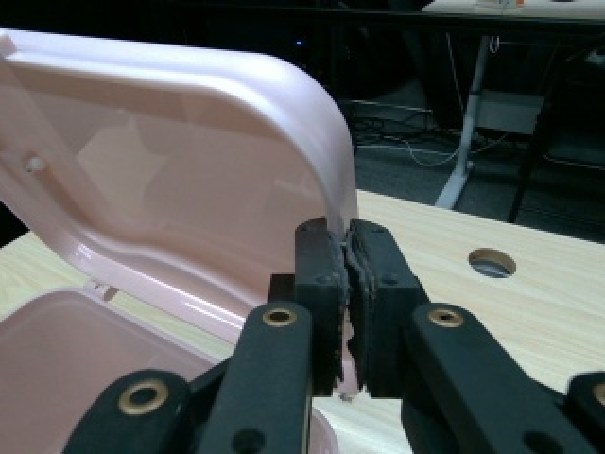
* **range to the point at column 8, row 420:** 257 millimetres.
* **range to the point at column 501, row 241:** 477 millimetres.
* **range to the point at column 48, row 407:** 277 millimetres.
